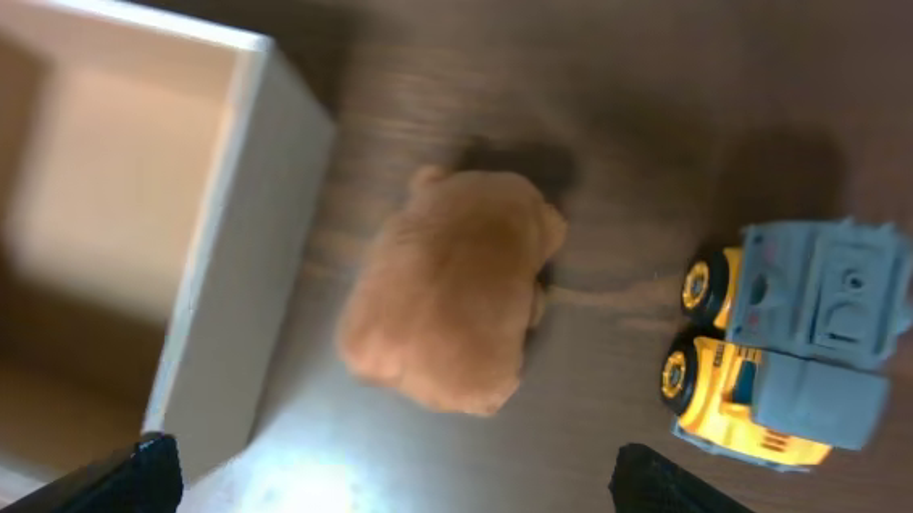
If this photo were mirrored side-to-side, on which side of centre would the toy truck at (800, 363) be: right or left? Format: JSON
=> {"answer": "left"}
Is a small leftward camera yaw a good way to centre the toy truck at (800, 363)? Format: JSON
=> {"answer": "no"}
